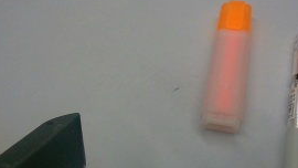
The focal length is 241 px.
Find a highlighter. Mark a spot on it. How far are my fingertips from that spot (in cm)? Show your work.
Where the fingertips would meet: pixel (194, 120), depth ≈ 11.2 cm
Highlighter: pixel (226, 80), depth ≈ 15.6 cm
Ahead = object depth - fingertip depth = 15.6 - 11.2 = 4.4 cm
Right of the fingertips ≈ 2.4 cm
Down from the fingertips ≈ -2.4 cm
Distance = √(ahead² + right² + down²) = √(4.4² + 2.4² + (-2.4)²) = 5.6 cm
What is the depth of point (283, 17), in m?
0.207
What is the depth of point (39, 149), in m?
0.064
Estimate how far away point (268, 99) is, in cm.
16.4
